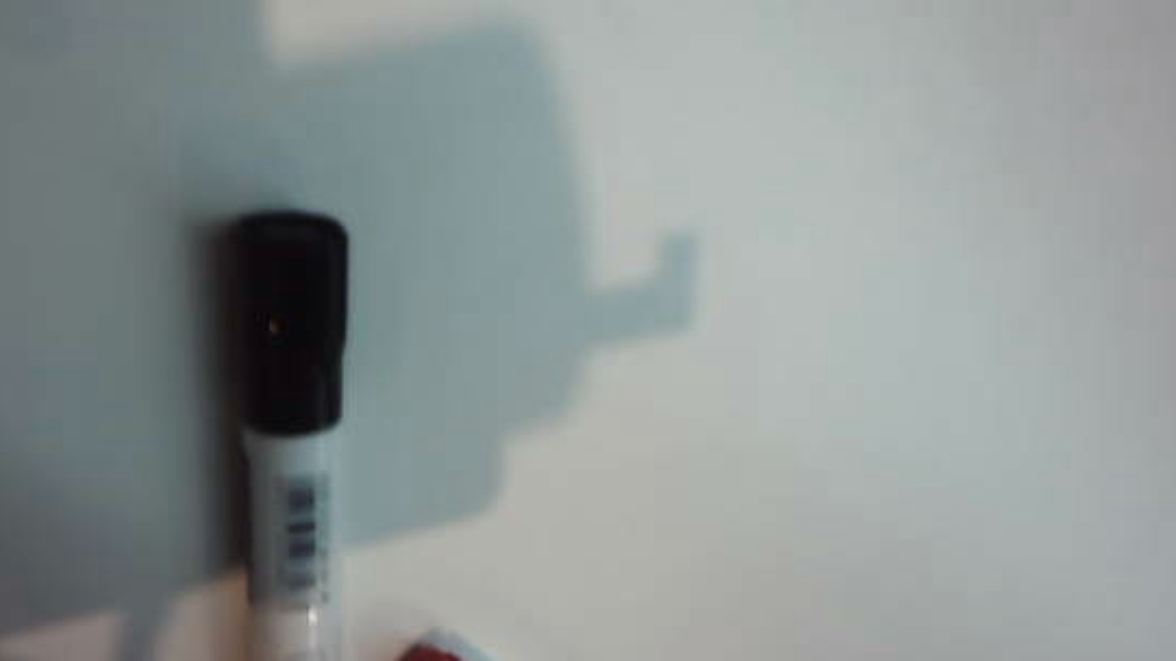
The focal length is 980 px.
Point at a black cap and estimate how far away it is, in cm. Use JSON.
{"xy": [290, 248], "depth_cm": 13.7}
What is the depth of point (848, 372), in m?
0.207
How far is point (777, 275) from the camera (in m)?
0.190
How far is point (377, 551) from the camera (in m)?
0.176
